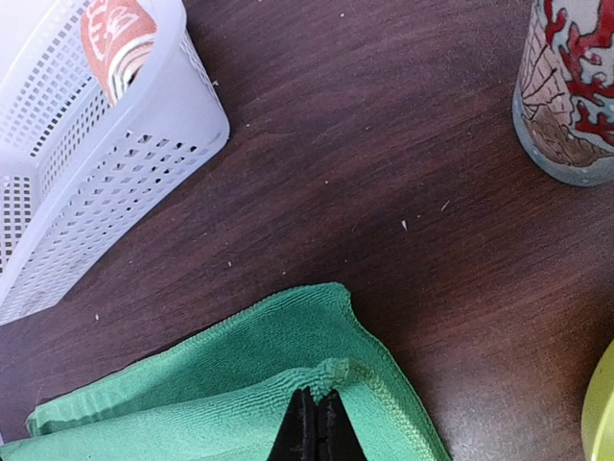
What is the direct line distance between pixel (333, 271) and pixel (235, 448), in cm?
12.5 centimeters or so.

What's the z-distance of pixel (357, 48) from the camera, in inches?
Pixel (357, 48) sits about 7.4 inches away.

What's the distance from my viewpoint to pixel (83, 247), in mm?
Maybe 193 millimeters.

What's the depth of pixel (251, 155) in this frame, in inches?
7.9 inches, roughly.

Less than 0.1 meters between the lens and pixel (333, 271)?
no

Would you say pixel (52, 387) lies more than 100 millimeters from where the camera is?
yes

